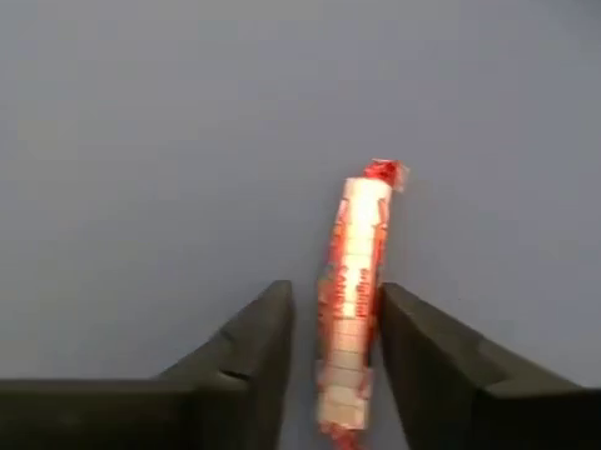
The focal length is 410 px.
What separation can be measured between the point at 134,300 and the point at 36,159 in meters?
0.046

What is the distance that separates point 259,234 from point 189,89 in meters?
0.047

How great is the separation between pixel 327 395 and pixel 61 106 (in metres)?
0.104

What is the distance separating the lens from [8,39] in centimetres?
11.3

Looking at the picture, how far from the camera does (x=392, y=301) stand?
9.3cm

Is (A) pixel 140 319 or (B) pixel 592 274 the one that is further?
(B) pixel 592 274

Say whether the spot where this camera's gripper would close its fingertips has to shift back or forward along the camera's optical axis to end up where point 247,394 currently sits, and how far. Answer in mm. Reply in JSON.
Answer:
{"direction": "back", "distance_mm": 55}

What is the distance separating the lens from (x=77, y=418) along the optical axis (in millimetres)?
35

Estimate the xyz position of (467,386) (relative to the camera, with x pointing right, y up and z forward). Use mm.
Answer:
(25, -25, 61)

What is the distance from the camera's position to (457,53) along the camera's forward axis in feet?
0.436

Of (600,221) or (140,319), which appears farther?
(600,221)

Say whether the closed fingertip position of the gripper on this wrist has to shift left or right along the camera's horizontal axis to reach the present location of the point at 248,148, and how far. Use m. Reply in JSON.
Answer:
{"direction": "left", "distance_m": 0.025}

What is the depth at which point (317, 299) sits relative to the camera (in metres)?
0.110

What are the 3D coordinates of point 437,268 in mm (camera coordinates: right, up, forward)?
(39, -12, 116)

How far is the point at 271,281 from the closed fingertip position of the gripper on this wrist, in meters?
0.019

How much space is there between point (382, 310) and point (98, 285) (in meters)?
0.072

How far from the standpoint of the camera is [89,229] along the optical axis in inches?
4.15

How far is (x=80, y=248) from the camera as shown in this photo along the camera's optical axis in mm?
104

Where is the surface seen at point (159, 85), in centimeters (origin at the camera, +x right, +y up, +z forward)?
(-4.1, 4.0, 11.6)

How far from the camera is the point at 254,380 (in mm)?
59

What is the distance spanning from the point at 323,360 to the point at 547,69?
122 millimetres

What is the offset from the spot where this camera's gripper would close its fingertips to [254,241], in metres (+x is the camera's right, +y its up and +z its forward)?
(-0.023, 0.014, 0.002)

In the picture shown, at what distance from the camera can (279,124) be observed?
11.9cm

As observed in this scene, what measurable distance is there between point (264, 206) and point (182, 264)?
0.089 ft
